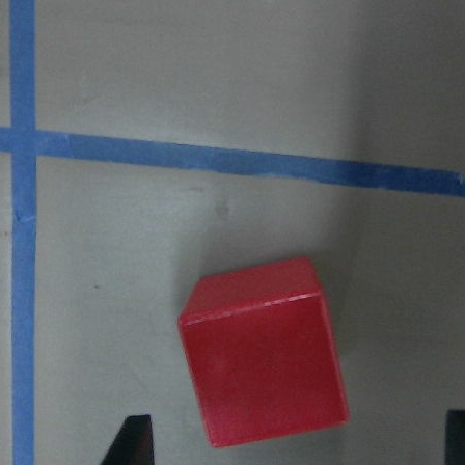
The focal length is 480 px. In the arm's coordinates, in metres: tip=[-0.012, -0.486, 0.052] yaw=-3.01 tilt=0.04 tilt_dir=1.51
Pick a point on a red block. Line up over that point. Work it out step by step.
Red block: at (265, 354)
Where the gripper would land: (295, 422)
Offset right in the picture: about -0.010 m
Offset up in the picture: about 0.025 m
Picture right, in the arm's axes = (cos(yaw), sin(yaw)) = (cos(-3.01), sin(-3.01)) = (-0.991, -0.131)
Picture up, in the arm's axes = (-sin(yaw), cos(yaw)) = (0.131, -0.991)
Move = offset right * picture right + offset up * picture up = -0.010 * (-0.991, -0.131) + 0.025 * (0.131, -0.991) = (0.013, -0.023) m
Target = tip + move = (-0.012, -0.486) + (0.013, -0.023) = (0.001, -0.509) m
Distance to move = sqrt(0.013^2 + (-0.023)^2) = 0.026 m
Already lined up (within 0.02 m)? 0.026 >= 0.02, so no
